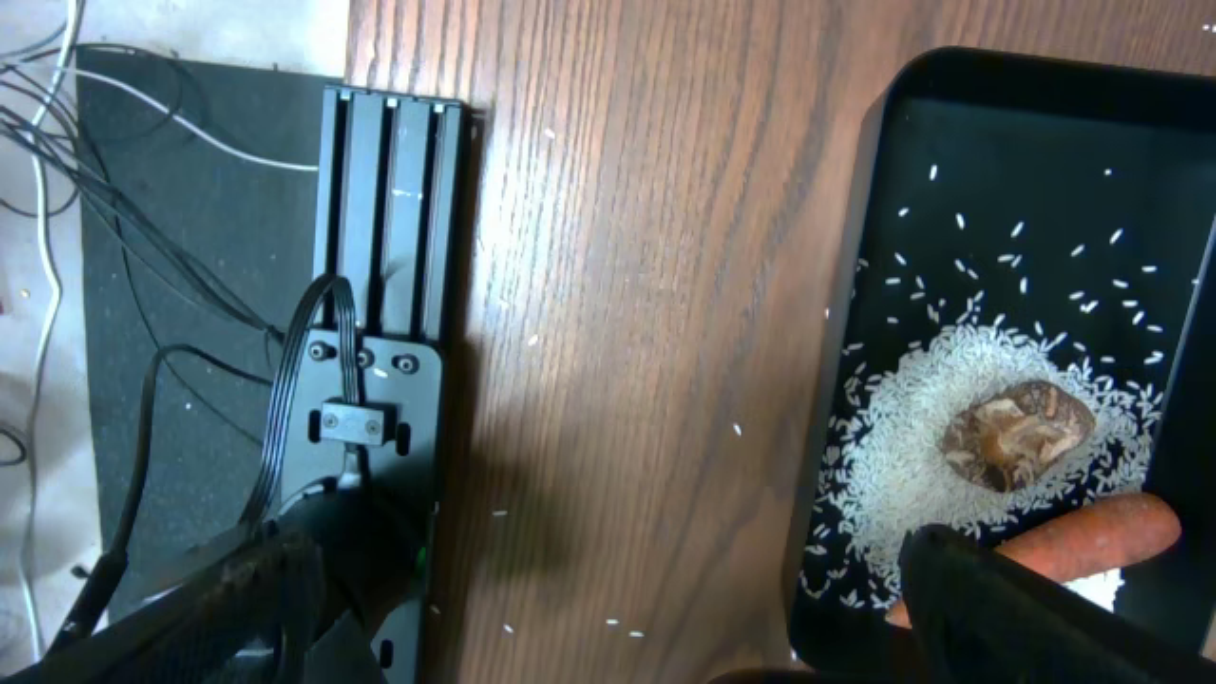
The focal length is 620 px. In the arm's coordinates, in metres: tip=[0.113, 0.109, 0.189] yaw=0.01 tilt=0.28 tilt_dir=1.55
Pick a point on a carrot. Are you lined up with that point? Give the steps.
Carrot: pixel (1125, 529)
Going straight down, the gripper lands at: (608, 339)
Error right in the image ≈ 0.235 m
Error up in the image ≈ -0.080 m
Image right, in the arm's axes = (cos(yaw), sin(yaw)) = (cos(0.01), sin(0.01)) = (1.000, 0.010)
Image up, in the arm's axes = (-sin(yaw), cos(yaw)) = (-0.010, 1.000)
Move = error right × image right + error up × image up = 0.235 × (1.000, 0.010) + (-0.080) × (-0.010, 1.000) = (0.236, -0.078) m
Target = tip + move = (0.113, 0.109) + (0.236, -0.078) = (0.349, 0.031) m
Length of the move = √(0.236² + (-0.078)²) = 0.249 m
Lined up (within 0.02 m)? 0.249 ≥ 0.02, so no
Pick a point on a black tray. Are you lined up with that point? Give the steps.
Black tray: pixel (1070, 145)
Going straight down, the gripper lands at: (608, 339)
Error right in the image ≈ 0.206 m
Error up in the image ≈ 0.090 m
Image right, in the arm's axes = (cos(yaw), sin(yaw)) = (cos(0.01), sin(0.01)) = (1.000, 0.010)
Image up, in the arm's axes = (-sin(yaw), cos(yaw)) = (-0.010, 1.000)
Move = error right × image right + error up × image up = 0.206 × (1.000, 0.010) + 0.090 × (-0.010, 1.000) = (0.205, 0.092) m
Target = tip + move = (0.113, 0.109) + (0.205, 0.092) = (0.318, 0.201) m
Length of the move = √(0.205² + 0.092²) = 0.225 m
Lined up (within 0.02 m)? 0.225 ≥ 0.02, so no
